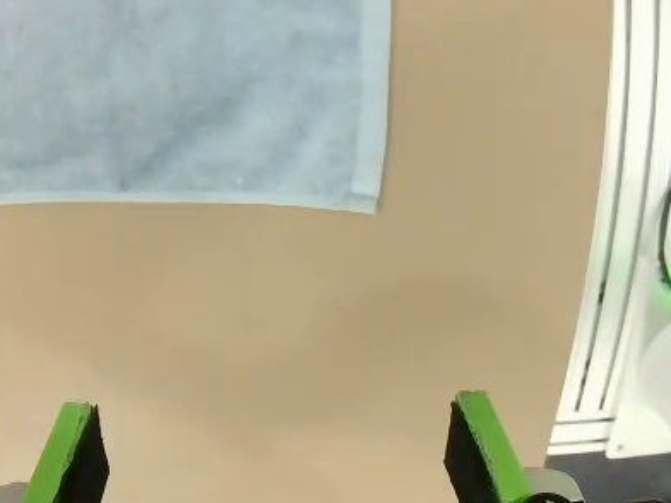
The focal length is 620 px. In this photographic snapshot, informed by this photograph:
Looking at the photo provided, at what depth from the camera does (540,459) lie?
1.584 feet

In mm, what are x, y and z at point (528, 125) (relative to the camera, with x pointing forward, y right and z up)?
(383, 125, 80)

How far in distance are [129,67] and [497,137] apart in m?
0.240

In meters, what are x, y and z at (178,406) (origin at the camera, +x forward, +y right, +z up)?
(0.469, -0.122, -0.123)

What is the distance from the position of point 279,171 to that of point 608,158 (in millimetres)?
320

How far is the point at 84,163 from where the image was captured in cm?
39.6

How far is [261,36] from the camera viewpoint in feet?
1.195

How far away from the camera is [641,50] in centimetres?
49.3

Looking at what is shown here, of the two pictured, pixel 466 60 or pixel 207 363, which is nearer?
pixel 466 60

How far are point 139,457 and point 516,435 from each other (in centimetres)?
31.4

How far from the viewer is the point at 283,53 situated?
1.208 ft

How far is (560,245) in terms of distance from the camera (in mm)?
413

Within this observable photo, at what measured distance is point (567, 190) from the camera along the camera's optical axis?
0.399 meters

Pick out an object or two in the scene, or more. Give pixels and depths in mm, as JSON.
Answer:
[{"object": "towel", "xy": [142, 11], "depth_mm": 357}]

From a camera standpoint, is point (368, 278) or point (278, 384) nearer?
point (368, 278)

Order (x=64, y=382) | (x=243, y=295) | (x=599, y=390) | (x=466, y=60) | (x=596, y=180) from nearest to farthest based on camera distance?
(x=466, y=60)
(x=596, y=180)
(x=243, y=295)
(x=64, y=382)
(x=599, y=390)

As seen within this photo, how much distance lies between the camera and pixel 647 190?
54.3 cm

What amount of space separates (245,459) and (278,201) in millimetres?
223
